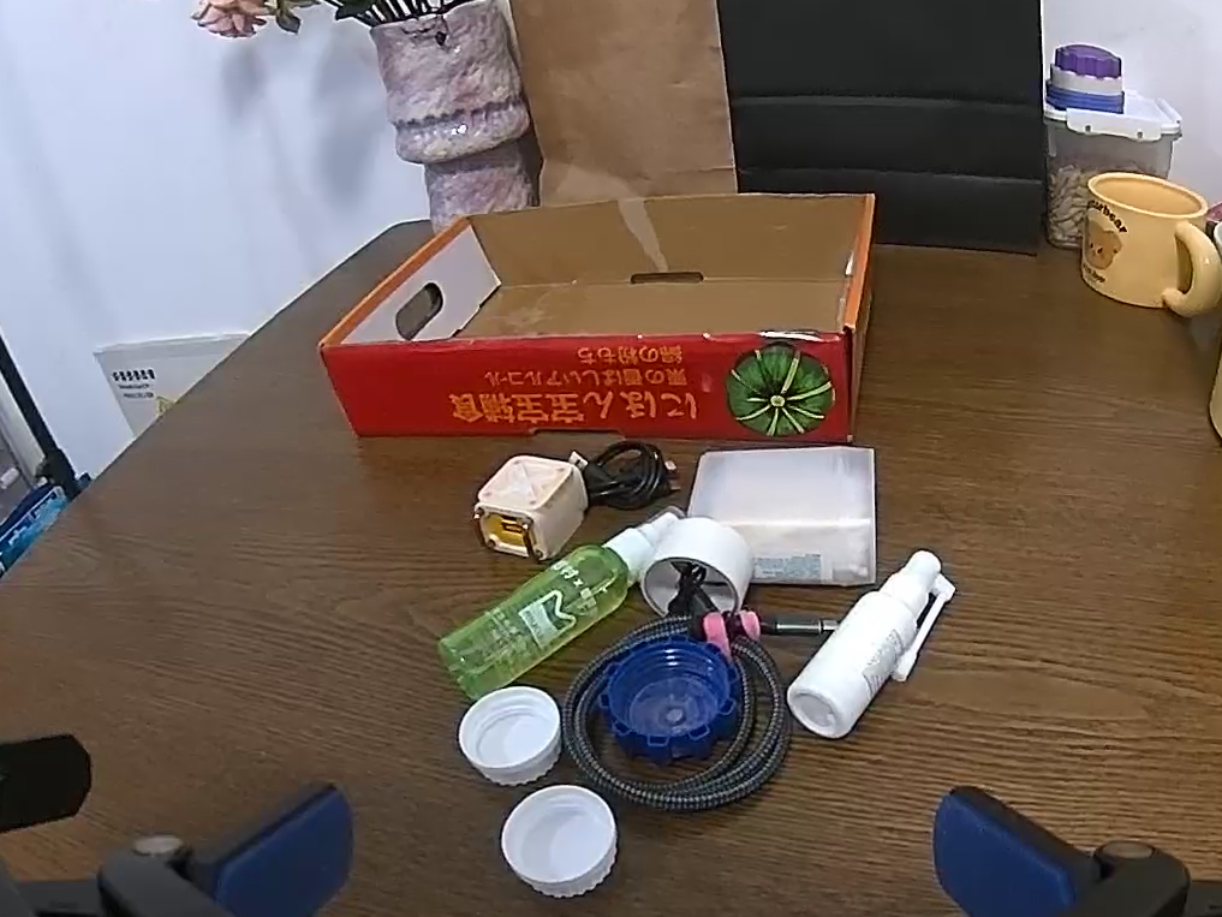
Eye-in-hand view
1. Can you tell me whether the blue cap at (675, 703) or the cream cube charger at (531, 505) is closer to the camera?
The blue cap is in front.
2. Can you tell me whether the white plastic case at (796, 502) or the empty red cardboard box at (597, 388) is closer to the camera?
The white plastic case is in front.
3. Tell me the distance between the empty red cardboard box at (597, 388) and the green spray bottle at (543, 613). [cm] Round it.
I get 17 cm.
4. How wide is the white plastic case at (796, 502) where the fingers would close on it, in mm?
Somewhere near 80 mm.
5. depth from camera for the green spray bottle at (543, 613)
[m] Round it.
It's roughly 0.38 m from the lens.
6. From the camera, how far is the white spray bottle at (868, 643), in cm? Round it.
About 34 cm from the camera.
